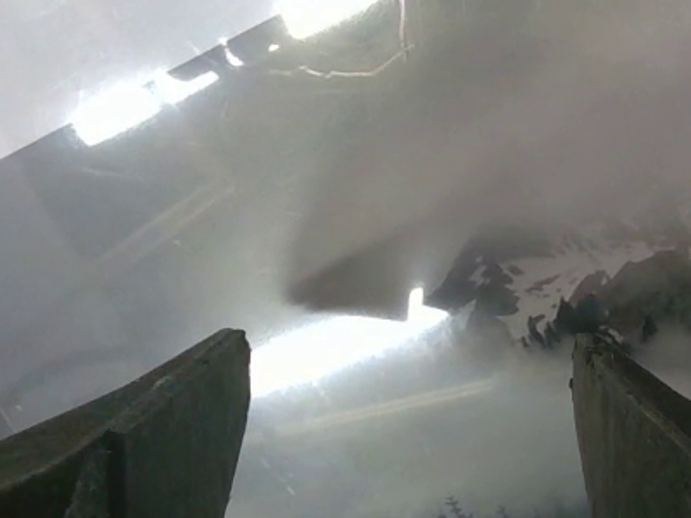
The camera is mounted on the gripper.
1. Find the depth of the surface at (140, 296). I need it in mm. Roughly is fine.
180 mm.
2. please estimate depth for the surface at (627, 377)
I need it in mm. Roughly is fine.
About 111 mm from the camera.
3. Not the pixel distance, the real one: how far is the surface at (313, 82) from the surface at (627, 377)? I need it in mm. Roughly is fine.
81 mm or so.
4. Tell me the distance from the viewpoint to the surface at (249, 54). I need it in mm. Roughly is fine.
150 mm.
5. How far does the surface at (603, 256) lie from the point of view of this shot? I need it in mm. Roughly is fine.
Approximately 141 mm.
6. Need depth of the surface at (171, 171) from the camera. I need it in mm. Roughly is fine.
It's roughly 165 mm from the lens.
